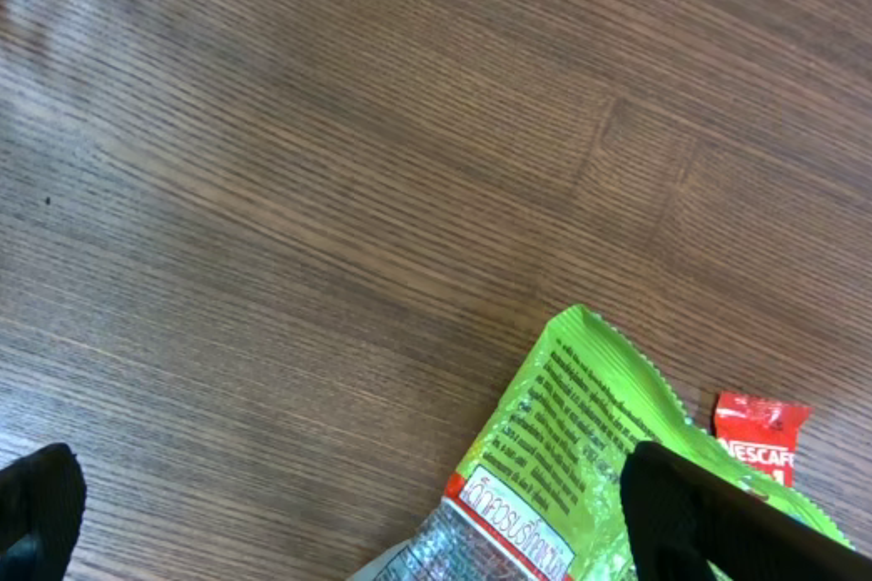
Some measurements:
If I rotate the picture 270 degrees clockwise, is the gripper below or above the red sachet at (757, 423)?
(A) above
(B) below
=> B
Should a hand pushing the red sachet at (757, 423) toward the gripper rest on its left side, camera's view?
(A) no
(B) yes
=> A
